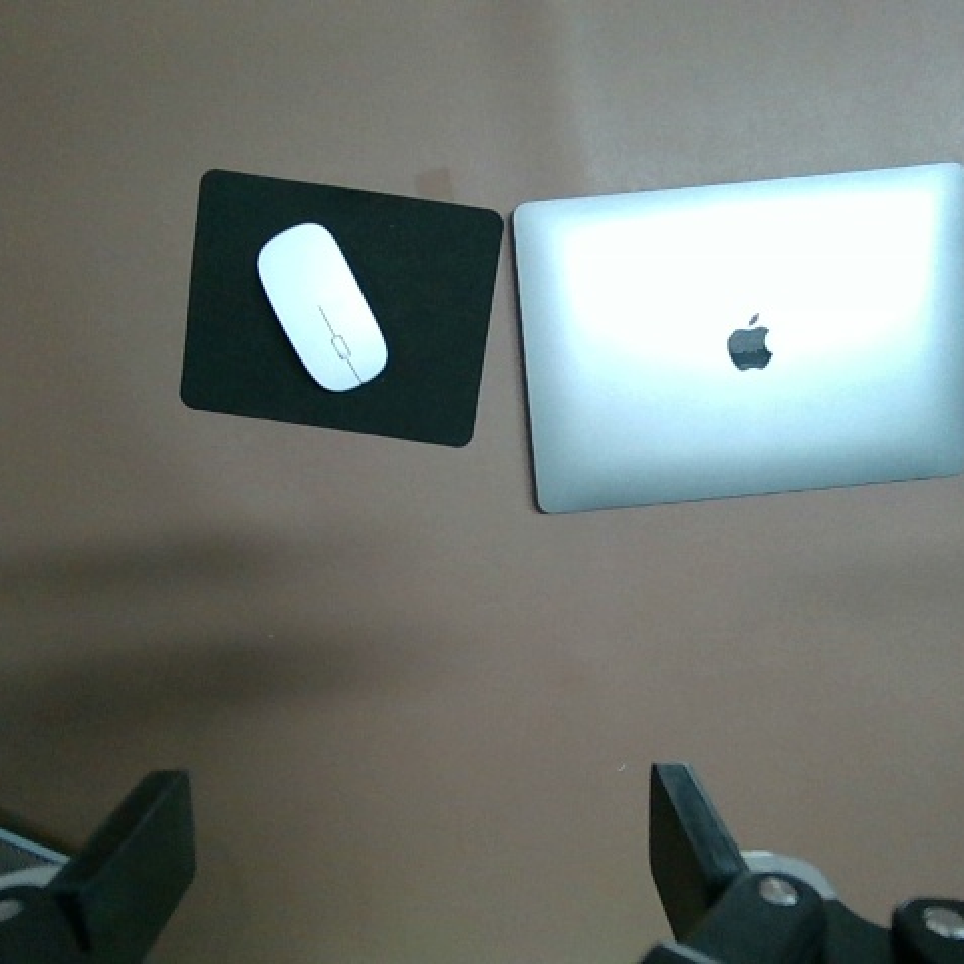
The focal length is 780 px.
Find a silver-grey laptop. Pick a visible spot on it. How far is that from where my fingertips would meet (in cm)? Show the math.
Where the fingertips would meet: pixel (425, 784), depth ≈ 16.4 cm
Silver-grey laptop: pixel (734, 340), depth ≈ 52.8 cm
Ahead = object depth - fingertip depth = 52.8 - 16.4 = 36.4 cm
Right of the fingertips ≈ 18.7 cm
Down from the fingertips ≈ -16.4 cm
Straight-line distance = √(ahead² + right² + down²) = √(36.4² + 18.7² + (-16.4)²) = 44.1 cm
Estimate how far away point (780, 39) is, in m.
0.504
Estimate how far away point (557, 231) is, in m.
0.517
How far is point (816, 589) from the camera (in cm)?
56.0
